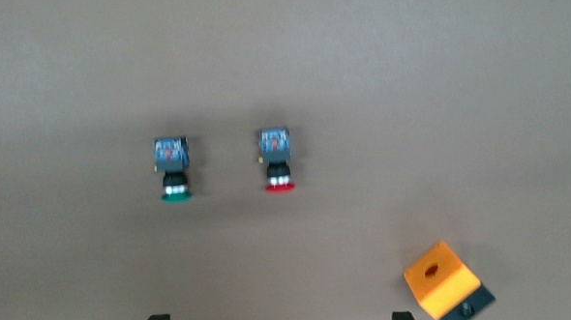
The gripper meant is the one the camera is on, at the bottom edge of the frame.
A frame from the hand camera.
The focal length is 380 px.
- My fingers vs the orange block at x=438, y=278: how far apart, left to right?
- Should be 6.9in right.
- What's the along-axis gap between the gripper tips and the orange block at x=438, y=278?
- The orange block at x=438, y=278 is 11.1in ahead.
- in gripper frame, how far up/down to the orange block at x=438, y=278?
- You'd move 3.6in down.
